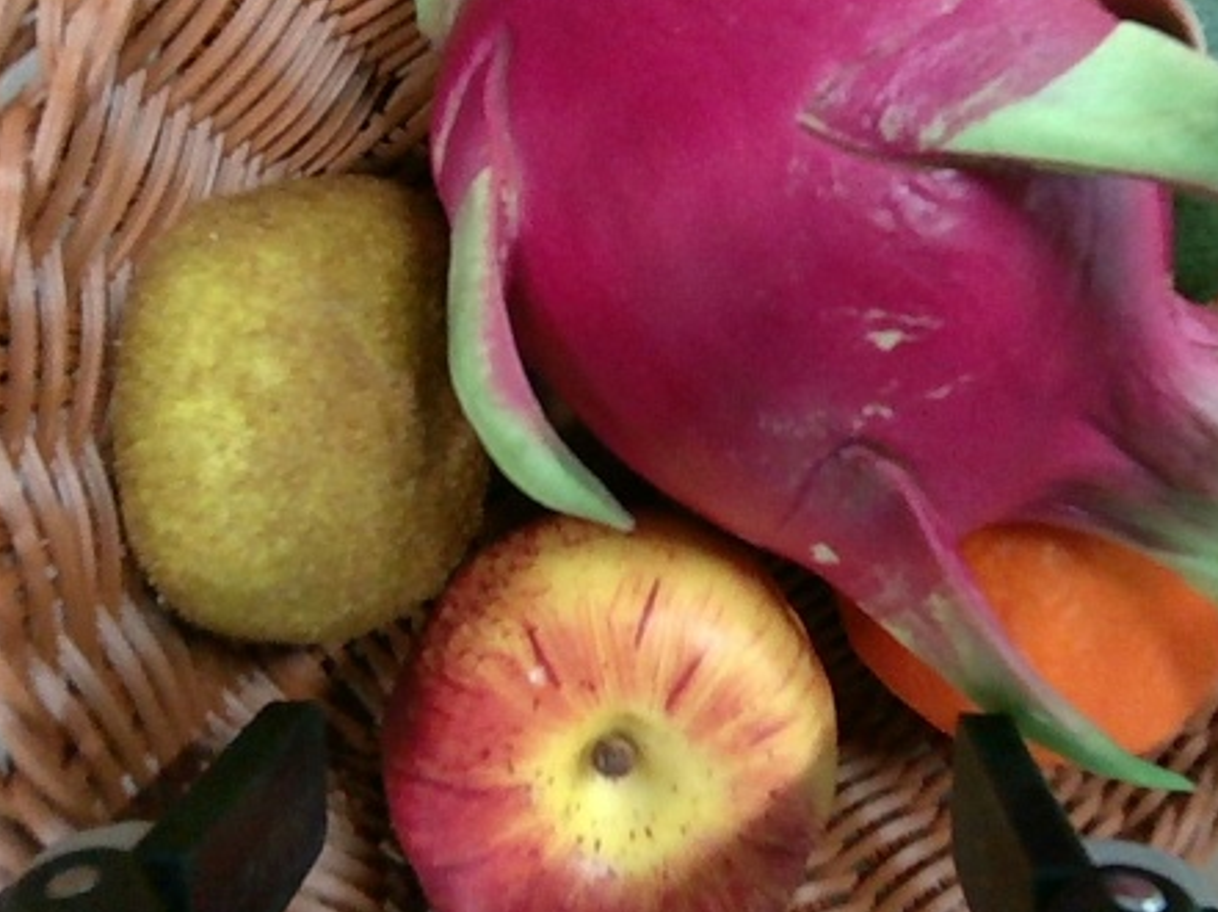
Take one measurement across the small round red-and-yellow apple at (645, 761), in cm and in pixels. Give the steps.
Actual span: about 6.6 cm
Opposite edges: (382, 761), (835, 761)
Span in the image = 835 - 382 = 453 px
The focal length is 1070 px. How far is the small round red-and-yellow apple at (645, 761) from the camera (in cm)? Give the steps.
Distance from the camera = focal length * actual span / span in the image = 1070 * 6.6 / 453 = 15.6 cm
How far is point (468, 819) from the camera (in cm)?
14.5
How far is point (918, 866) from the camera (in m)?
0.208
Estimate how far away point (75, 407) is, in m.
0.144
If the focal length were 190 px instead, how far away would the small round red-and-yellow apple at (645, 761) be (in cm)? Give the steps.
Distance from the camera = focal length * actual span / span in the image = 190 * 6.6 / 453 = 2.8 cm
